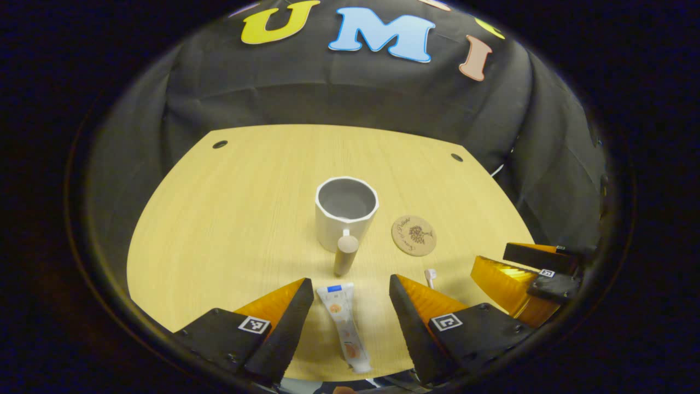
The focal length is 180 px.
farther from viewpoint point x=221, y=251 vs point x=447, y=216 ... Point x=447, y=216
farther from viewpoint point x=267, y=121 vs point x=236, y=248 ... Point x=267, y=121
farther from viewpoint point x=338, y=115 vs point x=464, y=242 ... Point x=338, y=115
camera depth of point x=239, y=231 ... 194 millimetres
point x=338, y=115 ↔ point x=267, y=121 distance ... 211 millimetres
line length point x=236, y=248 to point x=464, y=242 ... 330 millimetres
